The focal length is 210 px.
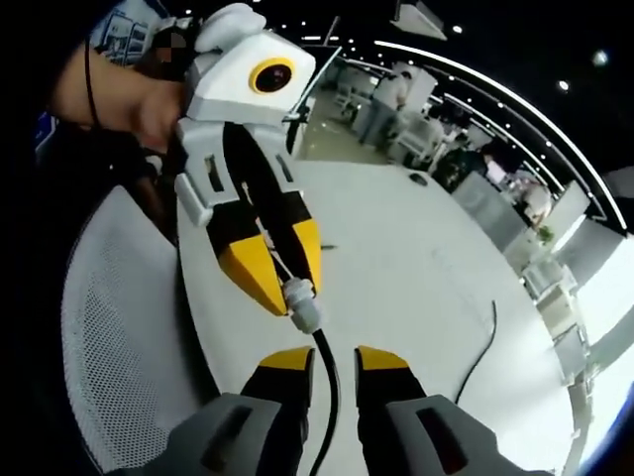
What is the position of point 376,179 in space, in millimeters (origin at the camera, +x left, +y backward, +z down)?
(-189, -735, -246)

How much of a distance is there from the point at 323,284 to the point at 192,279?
221 mm

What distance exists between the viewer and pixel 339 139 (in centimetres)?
318.5

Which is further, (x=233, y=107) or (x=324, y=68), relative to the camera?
(x=324, y=68)

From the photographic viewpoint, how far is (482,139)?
3.43m

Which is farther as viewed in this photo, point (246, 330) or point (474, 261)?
point (474, 261)

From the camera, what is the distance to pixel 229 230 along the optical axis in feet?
0.32

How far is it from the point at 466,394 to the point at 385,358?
414mm

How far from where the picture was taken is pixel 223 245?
0.10 metres

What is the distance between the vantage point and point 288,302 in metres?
0.11

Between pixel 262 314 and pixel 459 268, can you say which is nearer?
pixel 262 314

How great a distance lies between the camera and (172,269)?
0.27 metres

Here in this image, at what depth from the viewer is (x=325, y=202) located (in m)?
0.52

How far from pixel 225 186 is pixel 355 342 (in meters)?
0.29

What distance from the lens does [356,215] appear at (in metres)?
0.53

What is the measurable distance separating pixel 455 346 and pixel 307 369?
43.3 centimetres

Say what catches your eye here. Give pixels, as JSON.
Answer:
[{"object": "cable", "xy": [332, 375]}]

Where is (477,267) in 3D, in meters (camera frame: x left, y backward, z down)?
(-0.546, -0.609, 0.074)
